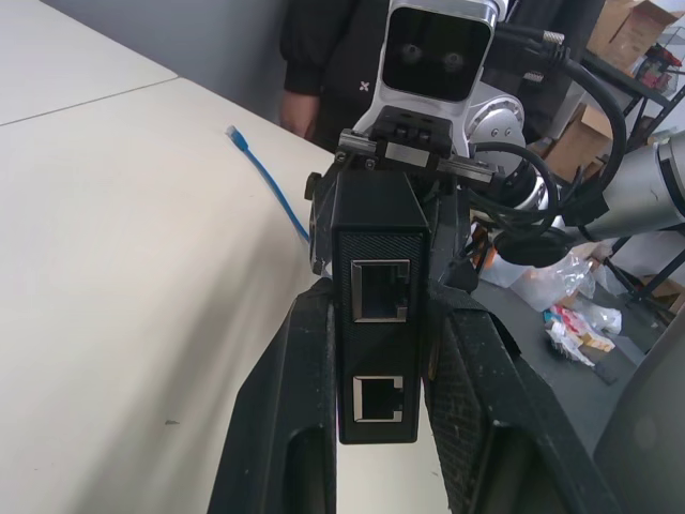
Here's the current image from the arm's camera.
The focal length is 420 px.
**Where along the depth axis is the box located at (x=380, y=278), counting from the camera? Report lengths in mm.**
Roughly 86 millimeters from the viewpoint.

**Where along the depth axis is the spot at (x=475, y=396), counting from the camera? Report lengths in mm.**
Roughly 62 millimeters from the viewpoint.

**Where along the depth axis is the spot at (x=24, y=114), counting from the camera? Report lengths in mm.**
Roughly 354 millimeters from the viewpoint.

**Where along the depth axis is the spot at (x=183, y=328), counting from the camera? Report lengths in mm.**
Roughly 261 millimeters from the viewpoint.

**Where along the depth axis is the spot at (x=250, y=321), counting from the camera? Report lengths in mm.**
Roughly 295 millimeters from the viewpoint.

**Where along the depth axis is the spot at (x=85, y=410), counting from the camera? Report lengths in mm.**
Roughly 195 millimeters from the viewpoint.

